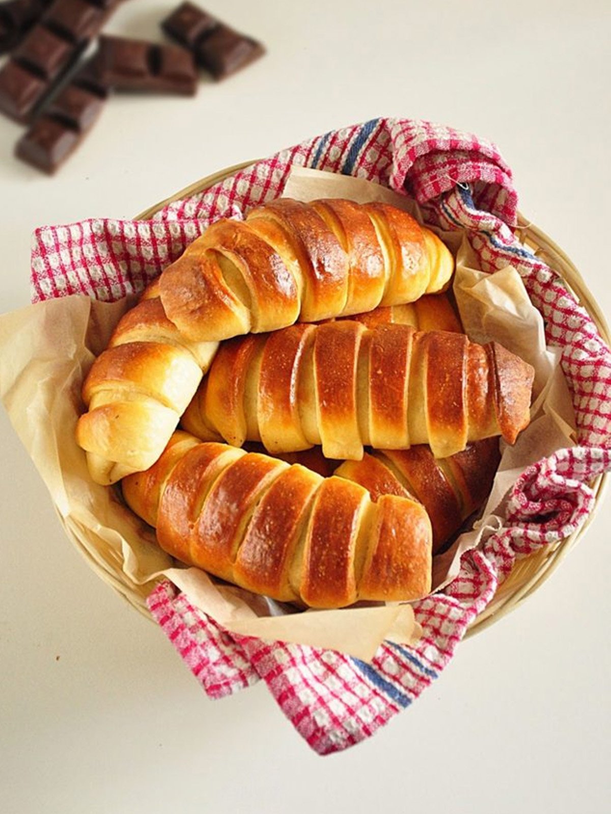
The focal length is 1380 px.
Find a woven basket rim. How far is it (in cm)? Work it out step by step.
Position in the image: (524, 567)
Opposite edges: (137, 216), (593, 510)
Size in the image = √((593 - 137)² + (510 - 216)²) = 543 px
Physical size ≈ 21.2 cm
Depth = focal length × physical size / size in the image = 1380 × 21.2 / 543 = 53.9 cm
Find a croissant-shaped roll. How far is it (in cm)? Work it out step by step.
Position in the image: (361, 389)
Opposite edges: (197, 394), (529, 389)
Size in the image = √((529 - 197)² + (394 - 389)²) = 332 px
Physical size ≈ 13.1 cm
Depth = focal length × physical size / size in the image = 1380 × 13.1 / 332 = 54.5 cm
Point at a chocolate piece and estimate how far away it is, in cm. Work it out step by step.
Position in the image: (64, 121)
Opposite edges: (32, 165), (96, 58)
Size in the image = √((96 - 32)² + (165 - 58)²) = 125 px
Physical size ≈ 6.5 cm
Depth = focal length × physical size / size in the image = 1380 × 6.5 / 125 = 71.8 cm
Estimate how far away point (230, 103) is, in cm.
74.2
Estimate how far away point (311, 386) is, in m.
0.551
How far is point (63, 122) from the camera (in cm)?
73.1
